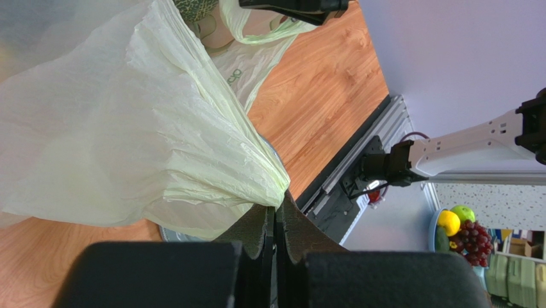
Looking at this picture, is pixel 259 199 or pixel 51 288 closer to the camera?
pixel 259 199

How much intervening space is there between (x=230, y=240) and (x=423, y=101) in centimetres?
87.0

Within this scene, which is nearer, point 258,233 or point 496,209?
point 258,233

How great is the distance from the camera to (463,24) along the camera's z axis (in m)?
0.64

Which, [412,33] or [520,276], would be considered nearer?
[412,33]

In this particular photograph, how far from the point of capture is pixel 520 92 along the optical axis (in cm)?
65.6

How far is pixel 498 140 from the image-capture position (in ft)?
1.30

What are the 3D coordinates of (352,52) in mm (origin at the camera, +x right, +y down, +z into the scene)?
(182, -251, 667)

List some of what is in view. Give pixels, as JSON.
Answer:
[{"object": "green printed emblem", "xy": [234, 77]}]

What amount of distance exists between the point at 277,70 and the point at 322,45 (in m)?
0.16

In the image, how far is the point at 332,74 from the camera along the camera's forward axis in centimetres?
60.8

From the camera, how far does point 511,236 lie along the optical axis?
3.38m

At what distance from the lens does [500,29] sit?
605 mm

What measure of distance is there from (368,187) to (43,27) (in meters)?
0.64

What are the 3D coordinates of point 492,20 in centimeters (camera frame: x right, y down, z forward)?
(47.4, -29.9, 60.4)

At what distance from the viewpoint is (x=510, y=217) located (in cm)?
216.7

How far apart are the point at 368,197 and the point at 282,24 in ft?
1.69

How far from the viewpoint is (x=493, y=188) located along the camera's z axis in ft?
6.92
